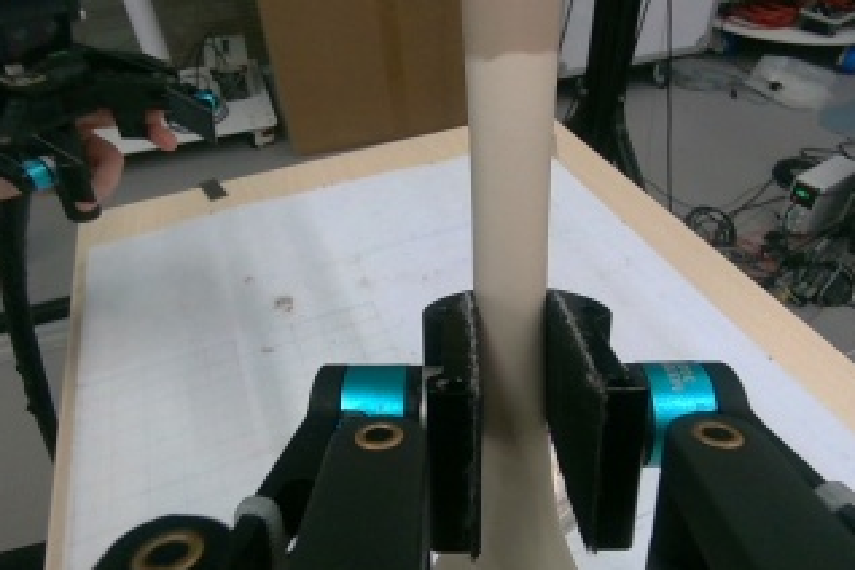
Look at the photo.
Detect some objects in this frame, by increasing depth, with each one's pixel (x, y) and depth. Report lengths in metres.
- black cable: [713, 227], 1.705 m
- black cable: [786, 170], 1.896 m
- cardboard box: [348, 73], 1.950 m
- clear plastic bag: [789, 82], 2.339 m

